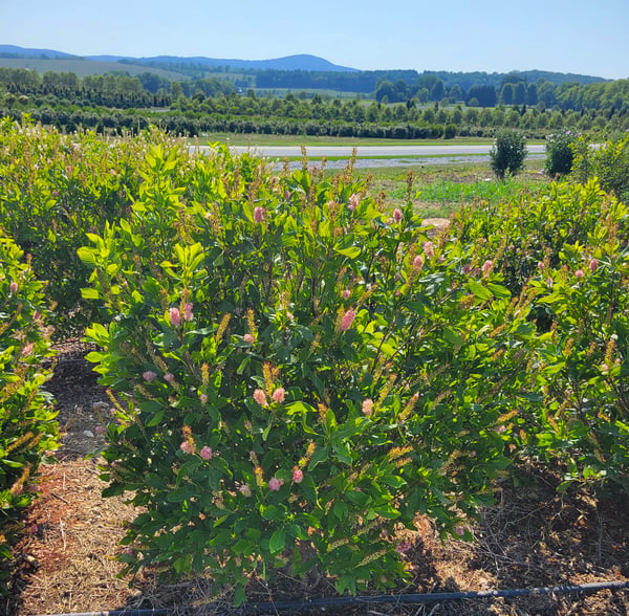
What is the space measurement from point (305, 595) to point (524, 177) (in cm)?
1985

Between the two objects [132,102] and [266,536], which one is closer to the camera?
[266,536]

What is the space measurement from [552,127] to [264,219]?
61.8 m

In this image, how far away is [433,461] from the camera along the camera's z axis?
215cm

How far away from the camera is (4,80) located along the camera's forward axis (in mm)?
53344

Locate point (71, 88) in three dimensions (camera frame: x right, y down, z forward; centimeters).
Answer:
(-2764, -2501, 5309)

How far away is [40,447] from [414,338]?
221cm

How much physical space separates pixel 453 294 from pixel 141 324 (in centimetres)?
137

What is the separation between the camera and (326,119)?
4484cm

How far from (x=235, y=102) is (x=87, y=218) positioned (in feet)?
165

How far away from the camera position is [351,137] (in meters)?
37.5

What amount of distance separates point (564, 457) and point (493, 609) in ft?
3.36

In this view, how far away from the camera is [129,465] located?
222 centimetres

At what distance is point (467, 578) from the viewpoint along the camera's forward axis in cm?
266

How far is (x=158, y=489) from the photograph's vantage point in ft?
7.04

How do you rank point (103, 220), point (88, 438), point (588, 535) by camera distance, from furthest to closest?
point (103, 220), point (88, 438), point (588, 535)

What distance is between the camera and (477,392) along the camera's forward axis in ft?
7.68

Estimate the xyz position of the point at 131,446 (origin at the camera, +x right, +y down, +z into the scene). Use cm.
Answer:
(-83, 63, 212)

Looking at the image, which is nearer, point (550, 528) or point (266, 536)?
point (266, 536)

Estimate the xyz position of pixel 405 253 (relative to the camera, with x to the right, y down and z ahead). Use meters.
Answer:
(0.46, -0.28, 2.38)

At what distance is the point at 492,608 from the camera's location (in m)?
2.48

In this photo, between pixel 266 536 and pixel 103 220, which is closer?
pixel 266 536

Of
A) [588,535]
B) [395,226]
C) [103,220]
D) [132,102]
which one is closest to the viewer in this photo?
[395,226]
